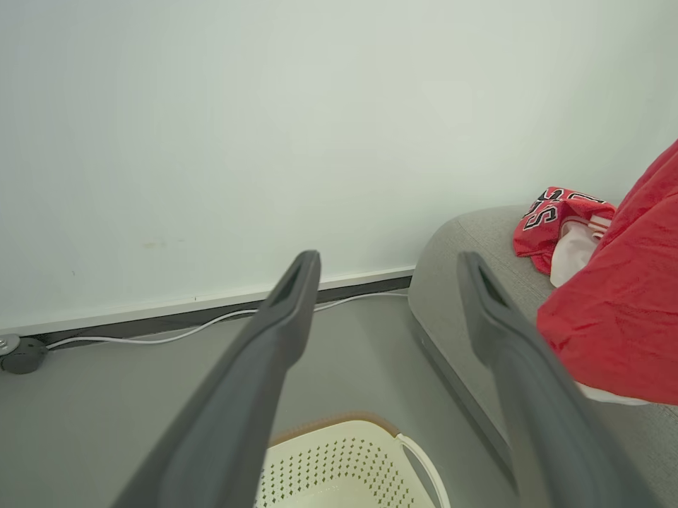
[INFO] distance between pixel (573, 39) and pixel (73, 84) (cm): 81.2
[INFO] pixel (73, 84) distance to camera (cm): 41.4
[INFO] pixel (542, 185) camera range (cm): 85.3
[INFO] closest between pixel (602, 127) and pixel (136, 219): pixel (136, 219)
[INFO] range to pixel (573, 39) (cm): 59.4
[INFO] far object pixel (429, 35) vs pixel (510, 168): pixel (510, 168)
